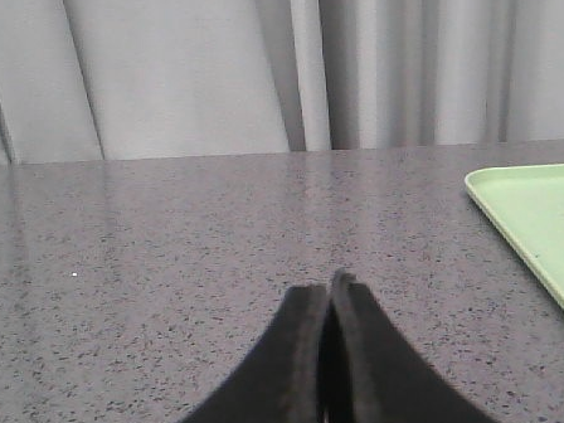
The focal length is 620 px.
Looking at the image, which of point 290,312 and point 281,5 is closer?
point 290,312

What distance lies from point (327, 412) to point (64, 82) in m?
0.59

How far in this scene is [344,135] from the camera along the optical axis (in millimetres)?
671

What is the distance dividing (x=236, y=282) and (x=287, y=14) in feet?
1.15

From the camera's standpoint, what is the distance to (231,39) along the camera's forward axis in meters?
0.62

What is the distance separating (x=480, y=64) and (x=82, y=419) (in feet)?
1.69

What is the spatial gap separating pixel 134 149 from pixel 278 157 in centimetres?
15.6

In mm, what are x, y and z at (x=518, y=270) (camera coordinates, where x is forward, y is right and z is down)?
(361, 140, 35)

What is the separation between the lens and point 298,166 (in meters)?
0.60

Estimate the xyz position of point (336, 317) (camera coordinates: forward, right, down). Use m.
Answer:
(0.109, 0.010, 0.019)

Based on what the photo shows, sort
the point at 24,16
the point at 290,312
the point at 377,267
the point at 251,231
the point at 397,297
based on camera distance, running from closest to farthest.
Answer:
the point at 290,312 → the point at 397,297 → the point at 377,267 → the point at 251,231 → the point at 24,16

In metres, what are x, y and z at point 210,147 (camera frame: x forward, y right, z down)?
(0.660, -0.075, -0.068)

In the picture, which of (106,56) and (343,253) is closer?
(343,253)

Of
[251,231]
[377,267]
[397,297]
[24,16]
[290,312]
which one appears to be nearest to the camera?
[290,312]

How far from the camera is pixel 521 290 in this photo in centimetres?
33.9

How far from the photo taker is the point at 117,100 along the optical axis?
2.126 feet

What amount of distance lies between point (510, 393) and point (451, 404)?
0.20m

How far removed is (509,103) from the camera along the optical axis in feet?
2.15

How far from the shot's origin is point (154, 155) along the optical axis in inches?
26.27

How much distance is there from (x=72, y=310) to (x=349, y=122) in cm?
39.0

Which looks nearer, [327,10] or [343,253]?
[343,253]

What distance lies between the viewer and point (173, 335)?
1.068 feet

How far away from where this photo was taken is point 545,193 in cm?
47.7
